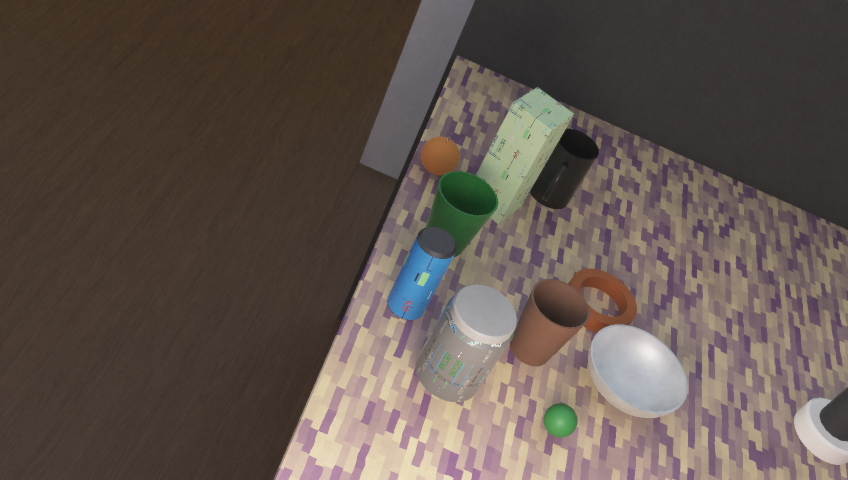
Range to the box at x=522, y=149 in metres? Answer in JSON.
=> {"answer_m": 1.31}
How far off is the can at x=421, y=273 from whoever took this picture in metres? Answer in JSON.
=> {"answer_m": 1.14}
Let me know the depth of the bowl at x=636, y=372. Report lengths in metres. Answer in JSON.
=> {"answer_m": 1.27}
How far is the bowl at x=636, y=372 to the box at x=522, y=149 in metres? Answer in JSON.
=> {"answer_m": 0.36}
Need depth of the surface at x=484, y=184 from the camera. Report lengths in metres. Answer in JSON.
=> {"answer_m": 1.30}
